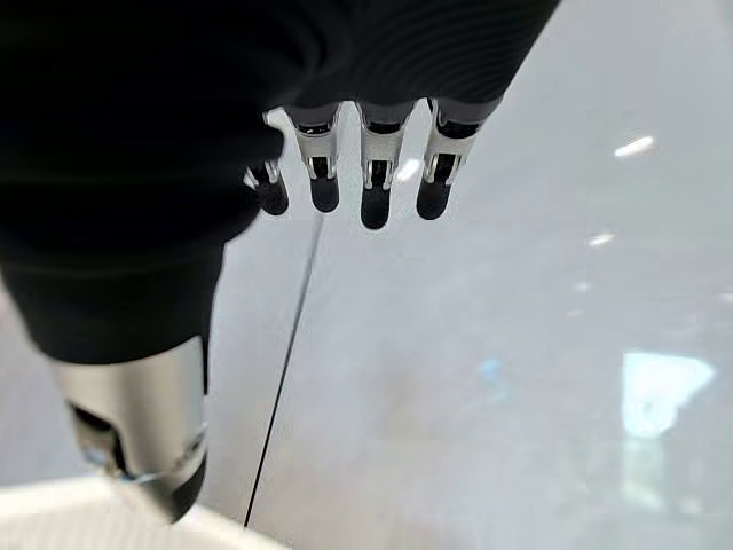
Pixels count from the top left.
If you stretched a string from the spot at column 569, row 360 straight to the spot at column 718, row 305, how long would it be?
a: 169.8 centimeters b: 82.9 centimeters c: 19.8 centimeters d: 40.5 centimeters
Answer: c
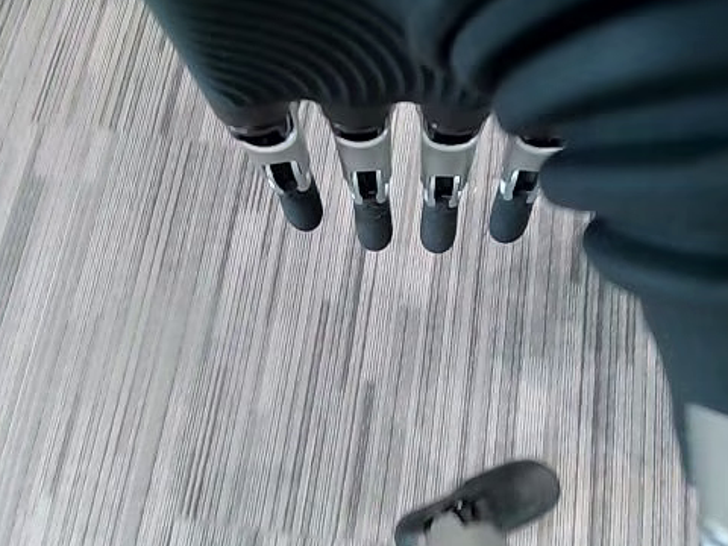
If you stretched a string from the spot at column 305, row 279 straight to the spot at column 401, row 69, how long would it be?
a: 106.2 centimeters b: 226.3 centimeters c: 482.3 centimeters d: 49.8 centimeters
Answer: d
